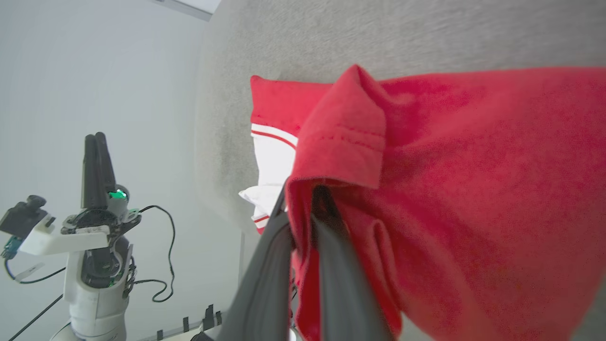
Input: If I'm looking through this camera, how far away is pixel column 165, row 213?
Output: It's about 32.7 inches away.
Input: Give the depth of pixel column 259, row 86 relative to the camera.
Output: Somewhere near 10.5 inches.
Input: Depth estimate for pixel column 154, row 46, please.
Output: Around 31.7 inches.
